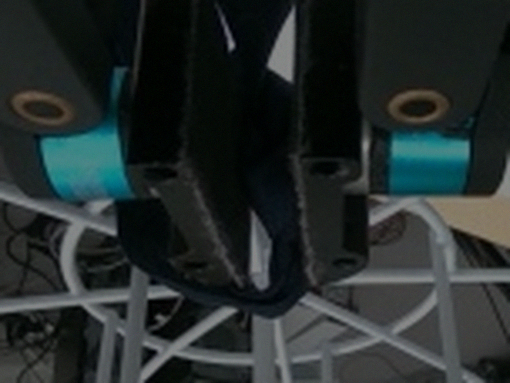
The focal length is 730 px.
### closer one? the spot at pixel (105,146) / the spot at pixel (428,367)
the spot at pixel (105,146)

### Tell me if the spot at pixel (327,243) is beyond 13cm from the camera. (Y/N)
N

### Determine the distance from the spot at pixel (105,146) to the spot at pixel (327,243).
3.3cm

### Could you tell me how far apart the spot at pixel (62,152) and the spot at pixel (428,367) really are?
263.6cm

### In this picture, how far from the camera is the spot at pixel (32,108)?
7.3cm

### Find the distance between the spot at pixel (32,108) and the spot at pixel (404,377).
271.1cm

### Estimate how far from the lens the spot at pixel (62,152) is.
8.5cm

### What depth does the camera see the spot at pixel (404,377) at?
262.7cm

